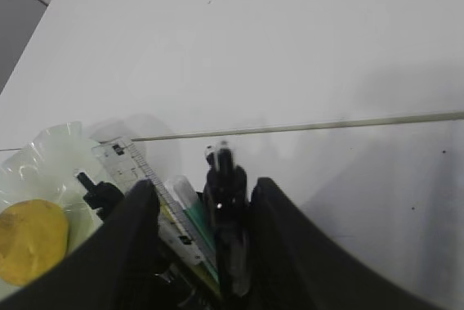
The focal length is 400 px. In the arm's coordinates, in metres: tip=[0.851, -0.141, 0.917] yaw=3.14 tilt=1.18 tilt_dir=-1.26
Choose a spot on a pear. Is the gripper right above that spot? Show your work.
Pear: at (21, 242)
Going straight down, the gripper lands at: (358, 281)
Offset right in the image ≈ -0.262 m
Offset up in the image ≈ 0.068 m
Image right, in the arm's axes = (cos(yaw), sin(yaw)) = (cos(3.14), sin(3.14)) = (-1.000, 0.002)
Image up, in the arm's axes = (-sin(yaw), cos(yaw)) = (-0.002, -1.000)
Move = offset right × image right + offset up × image up = -0.262 × (-1.000, 0.002) + 0.068 × (-0.002, -1.000) = (0.262, -0.069) m
Goal = tip + move = (0.851, -0.141) + (0.262, -0.069) = (1.113, -0.210) m
Length of the move = √(0.262² + (-0.069)²) = 0.271 m
Lined up (within 0.02 m)? 0.271 ≥ 0.02, so no
